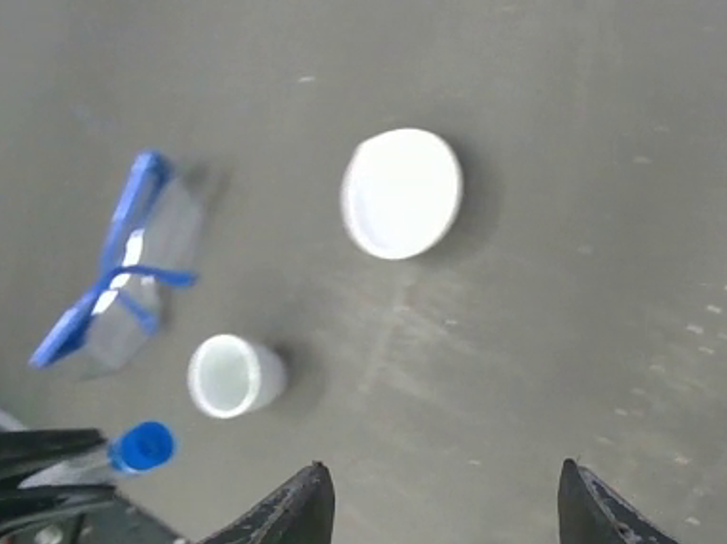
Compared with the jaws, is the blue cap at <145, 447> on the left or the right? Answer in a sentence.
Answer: To line up with the blue cap at <145, 447>, the gripper must shift left.
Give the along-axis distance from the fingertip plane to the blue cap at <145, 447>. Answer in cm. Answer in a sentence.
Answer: Only counting the approach direction, the blue cap at <145, 447> is forward of the fingertip plane by 3.9cm.
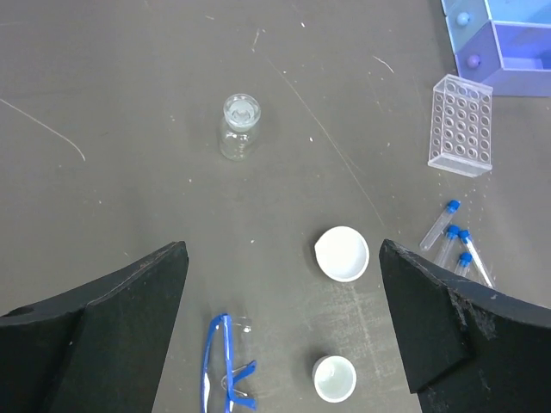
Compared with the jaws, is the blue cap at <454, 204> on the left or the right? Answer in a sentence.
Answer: To line up with the blue cap at <454, 204>, the gripper must shift right.
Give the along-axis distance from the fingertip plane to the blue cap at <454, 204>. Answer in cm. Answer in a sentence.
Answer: Only counting the approach direction, the blue cap at <454, 204> is forward of the fingertip plane by 22.1cm.
